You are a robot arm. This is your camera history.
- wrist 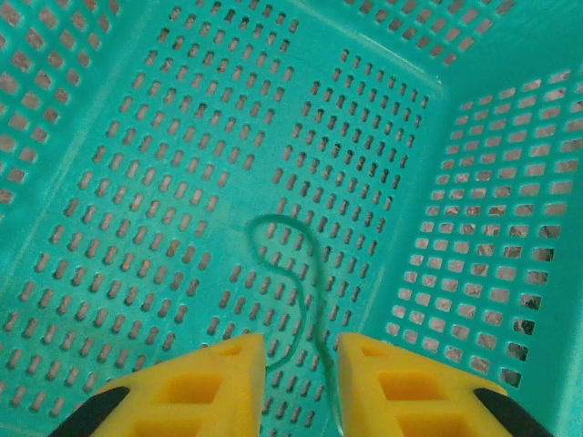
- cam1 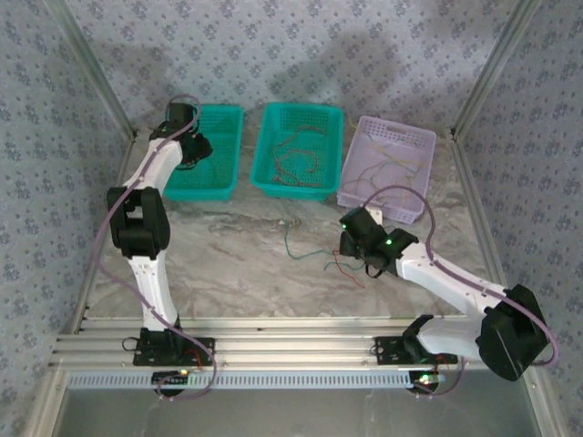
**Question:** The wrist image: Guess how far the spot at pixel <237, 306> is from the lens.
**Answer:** 19.9 centimeters

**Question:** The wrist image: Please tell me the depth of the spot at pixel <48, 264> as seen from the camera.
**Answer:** 17.5 centimeters

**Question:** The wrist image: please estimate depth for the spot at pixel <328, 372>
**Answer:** 20.6 centimeters

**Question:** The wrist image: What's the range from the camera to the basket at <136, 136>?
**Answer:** 19.0 centimeters

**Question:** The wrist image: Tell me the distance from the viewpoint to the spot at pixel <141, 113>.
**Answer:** 19.5 centimeters

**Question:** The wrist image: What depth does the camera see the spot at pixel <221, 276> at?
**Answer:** 19.6 centimeters

